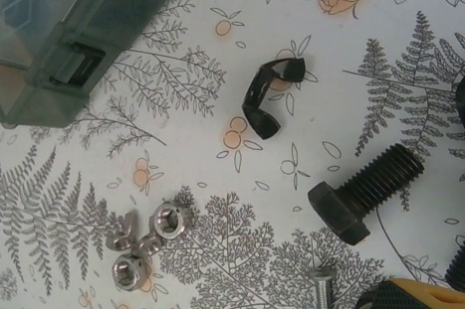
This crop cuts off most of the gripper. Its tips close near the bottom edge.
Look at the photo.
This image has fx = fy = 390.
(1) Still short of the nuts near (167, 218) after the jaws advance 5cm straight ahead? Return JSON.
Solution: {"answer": true}
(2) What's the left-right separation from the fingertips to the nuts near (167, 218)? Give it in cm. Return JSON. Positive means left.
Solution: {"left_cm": 0.7}
